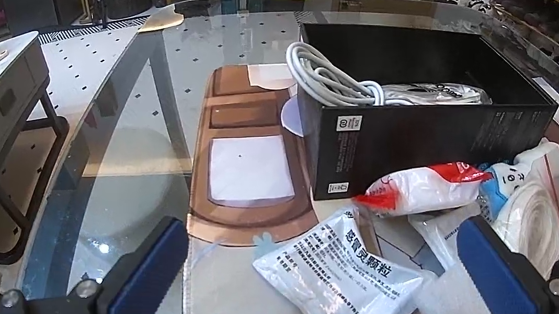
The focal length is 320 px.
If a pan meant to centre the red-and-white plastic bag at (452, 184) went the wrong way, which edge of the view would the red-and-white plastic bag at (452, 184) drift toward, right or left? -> right
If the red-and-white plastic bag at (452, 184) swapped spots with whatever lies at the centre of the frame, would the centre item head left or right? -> right
